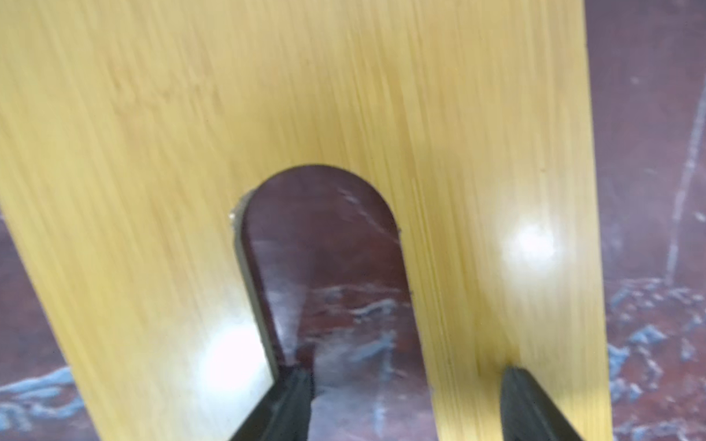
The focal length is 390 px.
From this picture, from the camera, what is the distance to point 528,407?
0.080 metres

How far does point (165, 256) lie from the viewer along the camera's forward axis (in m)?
0.097

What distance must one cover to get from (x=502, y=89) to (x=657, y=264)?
0.057 meters

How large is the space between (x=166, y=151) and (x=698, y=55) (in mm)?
118

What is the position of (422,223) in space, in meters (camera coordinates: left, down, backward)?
(-0.017, 0.000, -0.090)

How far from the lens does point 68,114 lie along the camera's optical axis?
88mm

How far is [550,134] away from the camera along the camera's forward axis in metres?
0.081

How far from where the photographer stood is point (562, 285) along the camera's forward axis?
0.306ft

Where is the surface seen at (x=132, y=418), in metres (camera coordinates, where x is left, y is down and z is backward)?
(0.055, 0.046, -0.113)

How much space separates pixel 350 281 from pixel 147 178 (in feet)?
0.164

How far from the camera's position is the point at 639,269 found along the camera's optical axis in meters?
0.091

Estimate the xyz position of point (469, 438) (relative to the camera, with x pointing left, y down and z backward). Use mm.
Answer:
(-32, 54, -110)

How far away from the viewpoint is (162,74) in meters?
0.083

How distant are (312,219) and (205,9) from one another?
0.047 metres

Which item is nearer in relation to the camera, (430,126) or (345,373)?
(430,126)

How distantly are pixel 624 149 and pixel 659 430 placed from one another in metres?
0.076

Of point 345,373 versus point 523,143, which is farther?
point 345,373

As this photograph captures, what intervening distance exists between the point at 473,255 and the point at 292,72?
2.22 inches

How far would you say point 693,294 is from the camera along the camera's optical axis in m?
0.092

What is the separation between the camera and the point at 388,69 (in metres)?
0.079
